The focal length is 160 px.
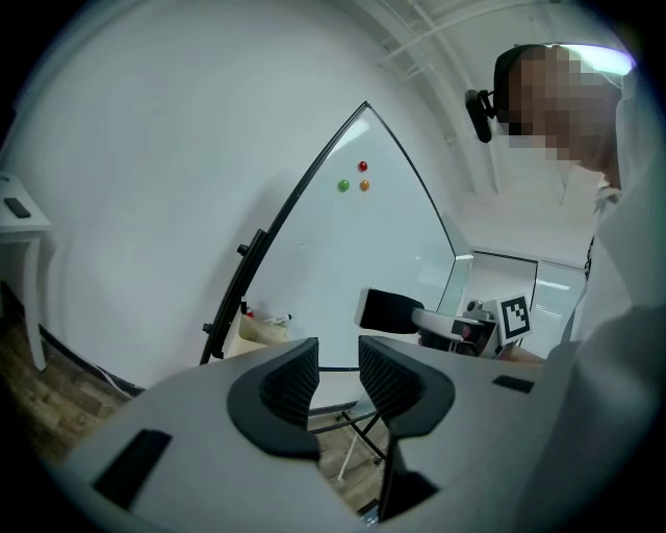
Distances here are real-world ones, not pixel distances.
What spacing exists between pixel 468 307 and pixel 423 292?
61.6cm

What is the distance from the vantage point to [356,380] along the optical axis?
111.9 cm

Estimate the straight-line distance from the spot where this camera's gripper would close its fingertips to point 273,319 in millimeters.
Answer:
300

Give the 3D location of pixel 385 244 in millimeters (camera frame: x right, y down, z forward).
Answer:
(185, -71, 542)

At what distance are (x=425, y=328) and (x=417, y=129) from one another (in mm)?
1852

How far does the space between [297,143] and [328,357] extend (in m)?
0.66

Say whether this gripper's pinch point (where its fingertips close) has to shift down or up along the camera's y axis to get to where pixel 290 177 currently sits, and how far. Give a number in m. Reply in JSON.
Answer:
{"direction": "up", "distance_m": 0.263}

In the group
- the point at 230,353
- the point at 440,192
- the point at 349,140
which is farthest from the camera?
the point at 440,192

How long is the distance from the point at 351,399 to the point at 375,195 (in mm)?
1584

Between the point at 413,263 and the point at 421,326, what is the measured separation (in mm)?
544

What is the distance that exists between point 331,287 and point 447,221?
65.08 inches

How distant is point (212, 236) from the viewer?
1.014 feet

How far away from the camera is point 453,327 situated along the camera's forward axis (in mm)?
170

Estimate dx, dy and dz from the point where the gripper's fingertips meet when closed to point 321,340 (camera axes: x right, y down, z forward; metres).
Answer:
(-0.047, 0.185, 0.348)

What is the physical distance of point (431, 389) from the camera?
0.156 ft

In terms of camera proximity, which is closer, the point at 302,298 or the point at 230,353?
the point at 230,353

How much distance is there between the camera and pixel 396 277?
0.61 meters

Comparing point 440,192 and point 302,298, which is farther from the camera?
point 440,192

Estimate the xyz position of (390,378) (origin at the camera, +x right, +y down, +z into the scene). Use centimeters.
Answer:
(3.2, 6.5, 7.5)

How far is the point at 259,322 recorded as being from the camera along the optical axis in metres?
0.30

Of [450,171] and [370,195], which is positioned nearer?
[370,195]

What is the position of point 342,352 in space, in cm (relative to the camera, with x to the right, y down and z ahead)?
(3.4, 31.8, 52.1)

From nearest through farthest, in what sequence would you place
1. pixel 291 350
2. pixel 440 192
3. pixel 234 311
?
pixel 291 350
pixel 234 311
pixel 440 192

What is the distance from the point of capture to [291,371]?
75 millimetres

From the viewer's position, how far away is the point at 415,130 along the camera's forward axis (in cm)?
113.6

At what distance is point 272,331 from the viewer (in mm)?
300

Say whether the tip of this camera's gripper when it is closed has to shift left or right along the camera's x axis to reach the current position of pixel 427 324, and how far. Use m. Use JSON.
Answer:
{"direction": "right", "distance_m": 0.118}
